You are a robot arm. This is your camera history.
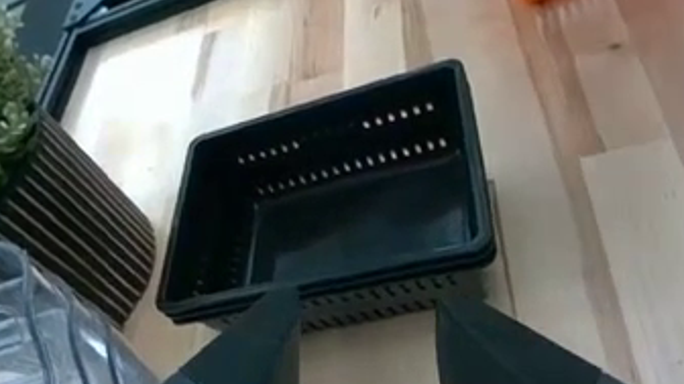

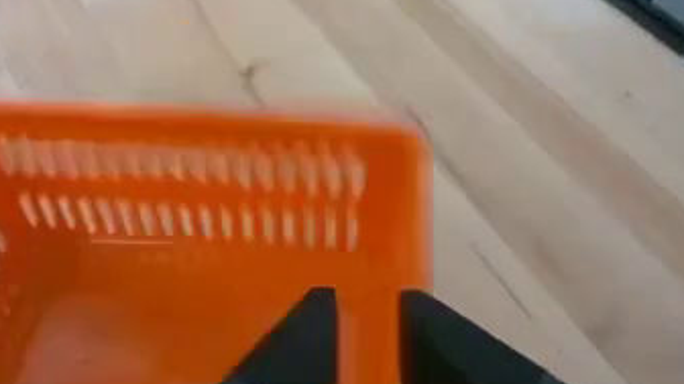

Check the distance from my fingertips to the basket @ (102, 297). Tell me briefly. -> roughly 141 millimeters
